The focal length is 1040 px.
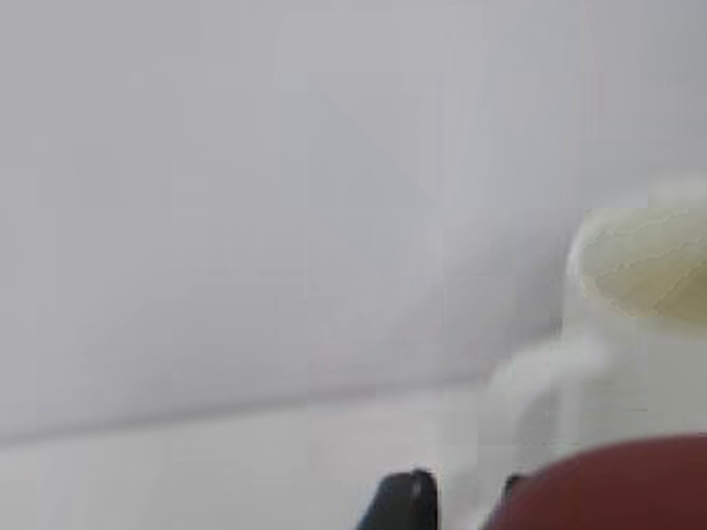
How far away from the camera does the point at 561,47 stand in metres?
0.311

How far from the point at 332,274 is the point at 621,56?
0.377ft

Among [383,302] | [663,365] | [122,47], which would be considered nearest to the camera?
[663,365]

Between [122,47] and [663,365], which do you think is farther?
[122,47]

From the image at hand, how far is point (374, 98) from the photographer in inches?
12.45

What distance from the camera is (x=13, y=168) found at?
0.321 meters

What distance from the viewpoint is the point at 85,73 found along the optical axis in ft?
1.016

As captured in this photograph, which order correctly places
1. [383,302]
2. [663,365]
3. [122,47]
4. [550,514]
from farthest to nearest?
1. [383,302]
2. [122,47]
3. [663,365]
4. [550,514]

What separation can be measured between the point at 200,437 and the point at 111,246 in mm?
75

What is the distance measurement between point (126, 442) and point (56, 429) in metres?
0.024

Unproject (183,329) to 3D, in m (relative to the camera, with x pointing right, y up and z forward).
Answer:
(-0.056, -0.021, 0.351)

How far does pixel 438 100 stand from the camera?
0.317 meters

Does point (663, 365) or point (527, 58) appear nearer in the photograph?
point (663, 365)

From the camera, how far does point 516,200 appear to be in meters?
0.334

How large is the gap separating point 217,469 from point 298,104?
0.403ft

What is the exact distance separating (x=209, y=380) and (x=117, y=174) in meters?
0.080

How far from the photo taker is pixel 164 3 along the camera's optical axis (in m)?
0.301

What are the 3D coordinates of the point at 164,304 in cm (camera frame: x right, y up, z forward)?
(-6.1, -1.3, 34.6)

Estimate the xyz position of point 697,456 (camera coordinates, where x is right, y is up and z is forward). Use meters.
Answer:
(0.025, -0.014, 0.073)

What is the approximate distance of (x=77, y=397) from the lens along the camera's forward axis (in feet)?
1.187

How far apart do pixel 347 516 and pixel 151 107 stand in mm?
136

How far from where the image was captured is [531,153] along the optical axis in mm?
327

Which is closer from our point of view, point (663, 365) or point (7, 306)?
point (663, 365)
